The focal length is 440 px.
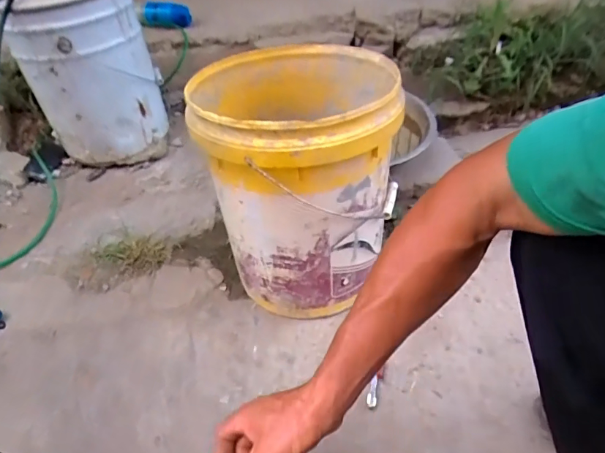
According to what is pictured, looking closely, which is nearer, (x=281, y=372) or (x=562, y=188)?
(x=562, y=188)

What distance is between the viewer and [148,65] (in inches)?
42.56

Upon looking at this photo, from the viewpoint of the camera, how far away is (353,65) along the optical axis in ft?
2.367

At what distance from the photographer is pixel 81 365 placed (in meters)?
0.706

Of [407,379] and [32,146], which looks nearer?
[407,379]

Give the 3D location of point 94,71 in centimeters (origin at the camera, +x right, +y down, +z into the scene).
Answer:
(-46.1, -34.2, 96.4)

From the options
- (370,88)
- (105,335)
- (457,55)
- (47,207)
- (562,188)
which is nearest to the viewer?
(562,188)

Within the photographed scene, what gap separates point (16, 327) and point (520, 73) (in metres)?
1.478

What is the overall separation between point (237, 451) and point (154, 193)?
0.720 metres

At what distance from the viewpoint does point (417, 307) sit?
15.78 inches

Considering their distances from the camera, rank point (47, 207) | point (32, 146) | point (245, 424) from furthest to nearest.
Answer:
point (32, 146) → point (47, 207) → point (245, 424)

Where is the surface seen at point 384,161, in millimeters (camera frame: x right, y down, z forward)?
(113, -91, 604)

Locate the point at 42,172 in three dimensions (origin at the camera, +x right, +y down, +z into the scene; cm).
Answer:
(-64.2, -13.5, 107.9)

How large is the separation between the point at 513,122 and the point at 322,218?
1159 mm

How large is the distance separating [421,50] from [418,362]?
105.4cm

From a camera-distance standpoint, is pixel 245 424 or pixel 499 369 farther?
pixel 499 369

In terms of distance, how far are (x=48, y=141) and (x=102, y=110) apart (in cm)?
24.8

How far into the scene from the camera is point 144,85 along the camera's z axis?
105.1 centimetres

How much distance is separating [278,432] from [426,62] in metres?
1.328

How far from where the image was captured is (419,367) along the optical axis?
676 millimetres

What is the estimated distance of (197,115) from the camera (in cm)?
57.0

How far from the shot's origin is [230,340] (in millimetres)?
736

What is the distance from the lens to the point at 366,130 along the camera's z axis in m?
0.531
